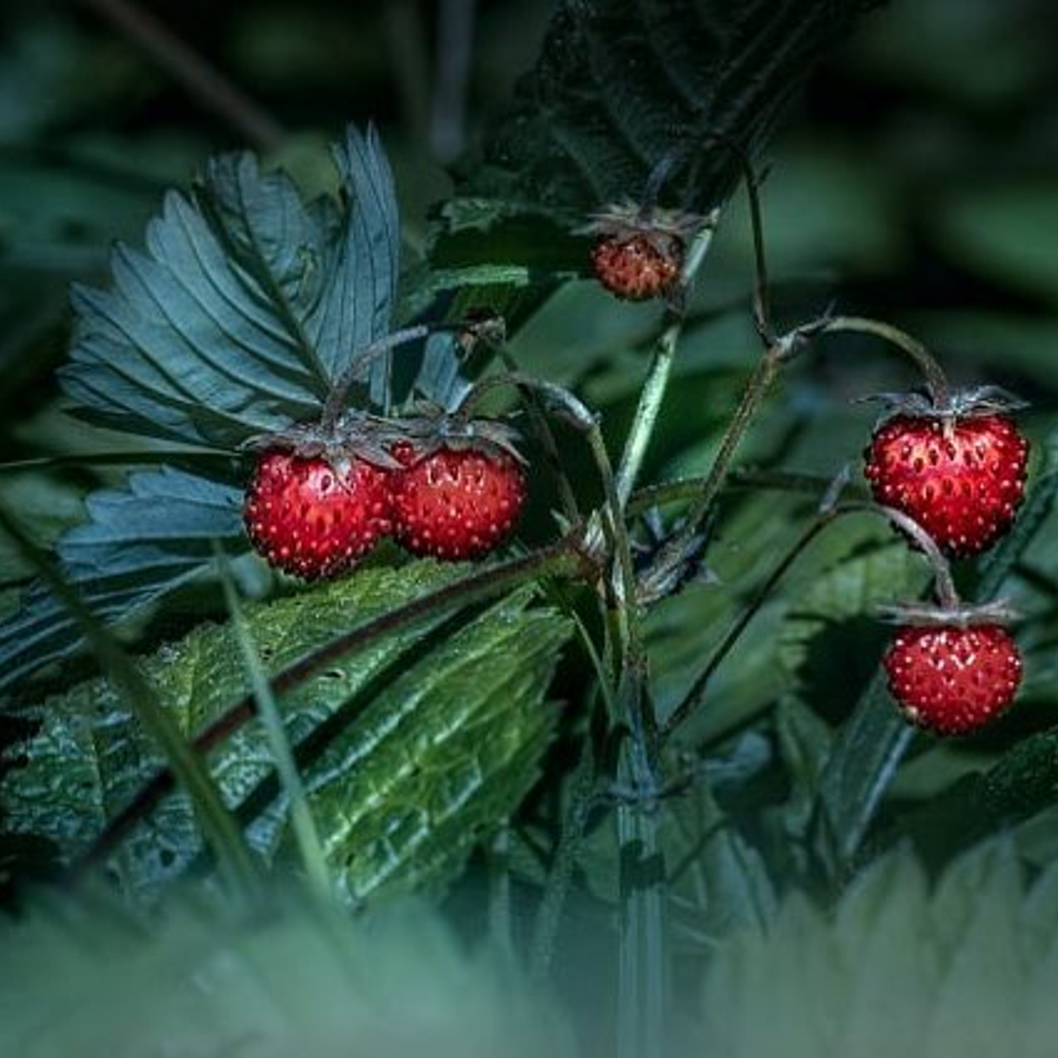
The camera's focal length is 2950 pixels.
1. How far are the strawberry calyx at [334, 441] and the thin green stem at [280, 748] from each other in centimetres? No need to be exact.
4
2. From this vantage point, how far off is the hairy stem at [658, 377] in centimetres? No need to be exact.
25
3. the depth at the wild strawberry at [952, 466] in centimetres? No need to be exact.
24
